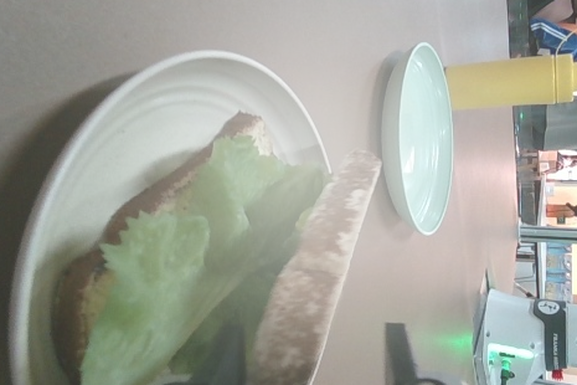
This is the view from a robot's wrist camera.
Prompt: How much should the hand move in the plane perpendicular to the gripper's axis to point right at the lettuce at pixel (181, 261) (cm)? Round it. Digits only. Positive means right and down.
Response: (-5, -3)

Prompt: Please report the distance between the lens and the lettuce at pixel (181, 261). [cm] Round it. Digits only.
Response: 17

